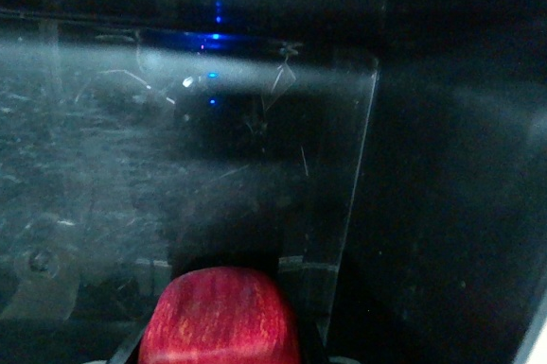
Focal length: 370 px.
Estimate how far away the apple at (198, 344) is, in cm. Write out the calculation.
Real span ≈ 5.2 cm
Opposite edges: (140, 344), (298, 344)
Span in pixels = 298 − 140 = 158 px
Depth = focal length × real span ÷ span in pixels = 370 × 5.2 ÷ 158 = 12.2 cm
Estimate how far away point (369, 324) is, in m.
0.15
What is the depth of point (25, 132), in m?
0.15
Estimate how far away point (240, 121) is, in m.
0.15
